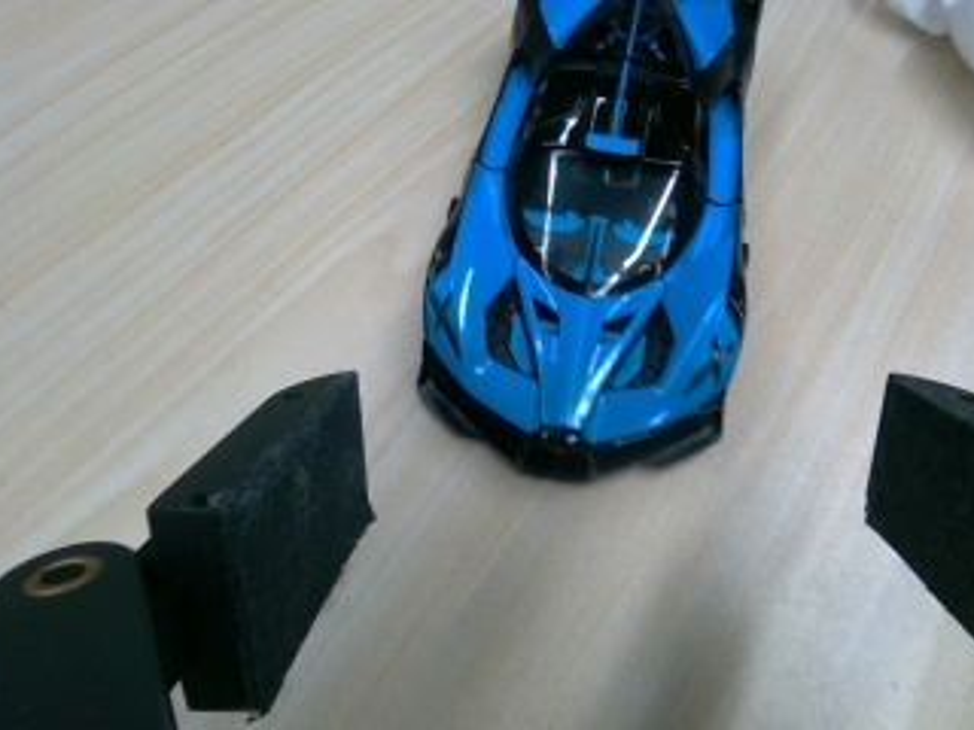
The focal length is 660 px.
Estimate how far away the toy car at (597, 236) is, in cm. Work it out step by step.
True span ≈ 6.6 cm
Edge pixels: (444, 228), (745, 244)
Span in pixels = √((745 − 444)² + (244 − 228)²) = 301 px
Depth = focal length × true span / span in pixels = 660 × 6.6 / 301 = 14.5 cm
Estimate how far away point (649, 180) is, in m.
0.148
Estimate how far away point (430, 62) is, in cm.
20.6
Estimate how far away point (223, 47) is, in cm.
20.6
